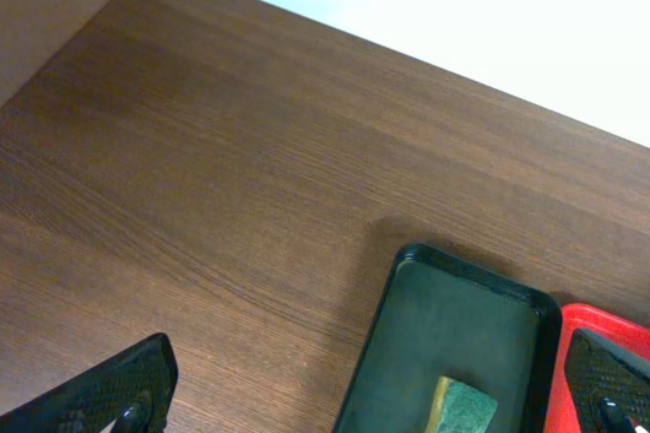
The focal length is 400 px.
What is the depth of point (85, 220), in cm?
43.4
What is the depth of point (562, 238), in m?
0.506
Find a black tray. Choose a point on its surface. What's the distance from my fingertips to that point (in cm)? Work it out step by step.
Where the fingertips would meet: pixel (371, 353), depth ≈ 9.5 cm
Black tray: pixel (466, 326), depth ≈ 43.7 cm
Forward = object depth - fingertip depth = 43.7 - 9.5 = 34.2 cm
Right of the fingertips ≈ 10.1 cm
Down from the fingertips ≈ 9.1 cm
Distance = sqrt(forward^2 + right^2 + down^2) = sqrt(34.2^2 + 10.1^2 + 9.1^2) = 36.8 cm
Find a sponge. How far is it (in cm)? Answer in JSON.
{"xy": [464, 407], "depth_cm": 38.2}
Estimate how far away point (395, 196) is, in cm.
49.8
